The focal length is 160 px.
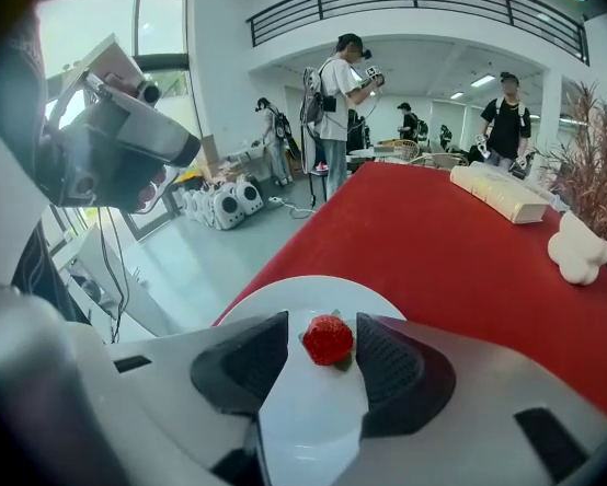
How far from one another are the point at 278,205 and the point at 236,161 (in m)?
1.16

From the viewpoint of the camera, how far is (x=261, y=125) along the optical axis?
2572 millimetres

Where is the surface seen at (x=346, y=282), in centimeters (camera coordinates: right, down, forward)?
(3.8, 3.6, 14.2)

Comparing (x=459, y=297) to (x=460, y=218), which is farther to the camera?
(x=460, y=218)

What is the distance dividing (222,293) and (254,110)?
141.10 inches

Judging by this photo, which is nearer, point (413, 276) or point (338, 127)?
point (413, 276)

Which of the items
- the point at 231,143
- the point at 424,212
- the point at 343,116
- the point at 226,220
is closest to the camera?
the point at 424,212

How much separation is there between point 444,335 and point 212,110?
12.050 feet

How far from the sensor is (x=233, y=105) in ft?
8.23

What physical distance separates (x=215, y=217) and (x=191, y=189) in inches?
35.53

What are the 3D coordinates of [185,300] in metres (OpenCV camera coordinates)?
(-0.953, 0.466, 1.173)

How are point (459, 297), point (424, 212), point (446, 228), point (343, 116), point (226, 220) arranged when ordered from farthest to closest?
point (226, 220), point (343, 116), point (424, 212), point (446, 228), point (459, 297)

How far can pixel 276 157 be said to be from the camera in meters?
2.77

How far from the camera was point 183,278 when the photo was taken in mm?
1365

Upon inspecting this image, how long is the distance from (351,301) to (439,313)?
8.1 centimetres

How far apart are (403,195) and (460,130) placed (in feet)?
19.96

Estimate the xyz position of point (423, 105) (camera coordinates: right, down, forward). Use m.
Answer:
(3.428, -4.043, 3.185)

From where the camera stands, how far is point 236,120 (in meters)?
2.67

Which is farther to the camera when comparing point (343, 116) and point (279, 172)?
point (279, 172)

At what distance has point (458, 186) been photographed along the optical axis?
1.001 feet

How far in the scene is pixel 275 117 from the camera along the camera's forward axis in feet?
7.63

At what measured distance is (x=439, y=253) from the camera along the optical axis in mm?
162

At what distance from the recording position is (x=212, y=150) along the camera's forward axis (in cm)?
228.1
